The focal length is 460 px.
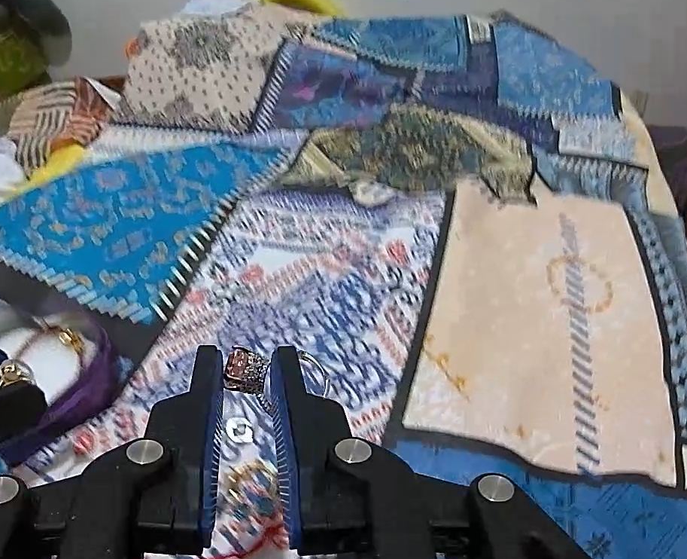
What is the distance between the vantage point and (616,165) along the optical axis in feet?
1.604

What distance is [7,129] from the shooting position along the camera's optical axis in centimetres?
87.0

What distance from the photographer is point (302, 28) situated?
0.659 metres

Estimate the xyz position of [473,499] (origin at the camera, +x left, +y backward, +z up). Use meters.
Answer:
(-0.025, -0.074, -0.038)

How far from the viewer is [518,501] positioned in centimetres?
7.3

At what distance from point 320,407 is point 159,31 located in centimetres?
69.0

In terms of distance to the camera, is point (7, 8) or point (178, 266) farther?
point (7, 8)

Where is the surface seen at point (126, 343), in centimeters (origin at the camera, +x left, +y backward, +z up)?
(13.8, -27.6, -4.3)

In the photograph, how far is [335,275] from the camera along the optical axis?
0.870ft

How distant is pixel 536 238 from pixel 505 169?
102 mm

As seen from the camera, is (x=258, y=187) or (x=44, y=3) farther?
(x=44, y=3)

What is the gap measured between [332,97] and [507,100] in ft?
0.834

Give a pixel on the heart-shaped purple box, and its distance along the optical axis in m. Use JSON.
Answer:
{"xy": [92, 391], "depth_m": 0.225}

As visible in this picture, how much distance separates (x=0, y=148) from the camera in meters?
0.791

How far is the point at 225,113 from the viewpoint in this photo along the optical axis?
1.852 feet

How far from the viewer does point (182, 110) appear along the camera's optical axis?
567mm

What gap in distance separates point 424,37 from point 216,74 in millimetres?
375

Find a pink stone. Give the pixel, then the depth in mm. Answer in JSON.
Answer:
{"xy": [246, 370], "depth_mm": 129}

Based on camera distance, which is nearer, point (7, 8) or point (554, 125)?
point (554, 125)
